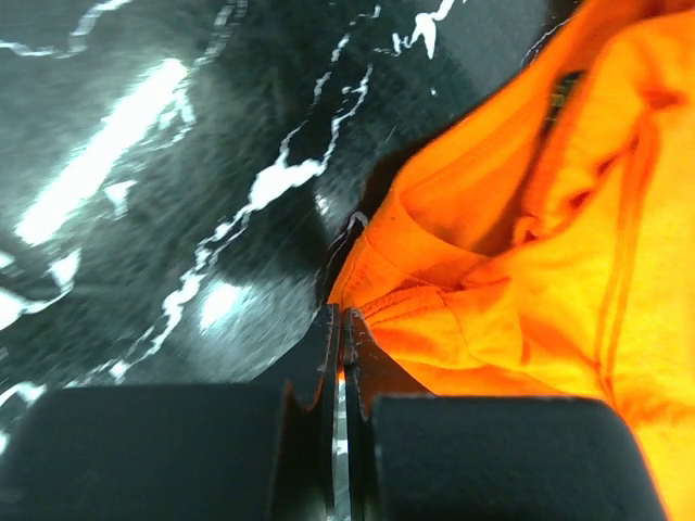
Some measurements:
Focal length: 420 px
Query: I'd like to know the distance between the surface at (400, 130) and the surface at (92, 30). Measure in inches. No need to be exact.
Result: 4
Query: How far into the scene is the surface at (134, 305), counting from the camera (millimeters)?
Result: 156
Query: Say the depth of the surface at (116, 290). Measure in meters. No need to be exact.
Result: 0.15
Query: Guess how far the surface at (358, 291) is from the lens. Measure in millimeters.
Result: 157
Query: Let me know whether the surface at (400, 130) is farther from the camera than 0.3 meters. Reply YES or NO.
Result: NO.
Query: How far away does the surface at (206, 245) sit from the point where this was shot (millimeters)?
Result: 153
